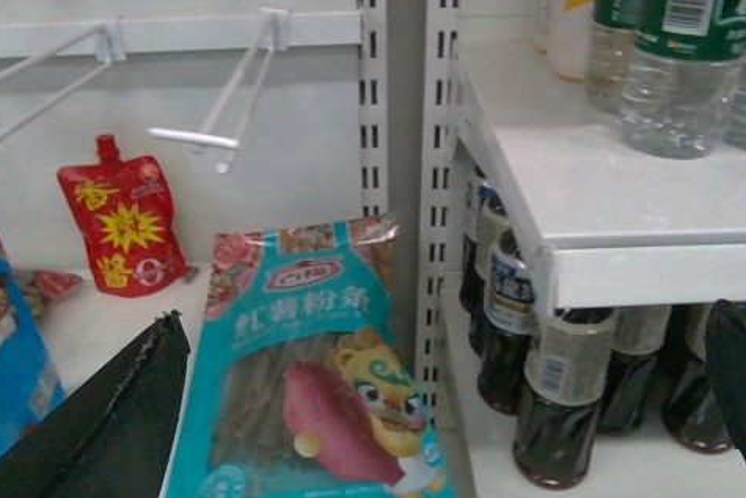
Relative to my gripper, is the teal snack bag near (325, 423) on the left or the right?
Hmm, left.
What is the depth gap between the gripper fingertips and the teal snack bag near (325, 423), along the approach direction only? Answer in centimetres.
The teal snack bag near (325, 423): 23.4 cm.
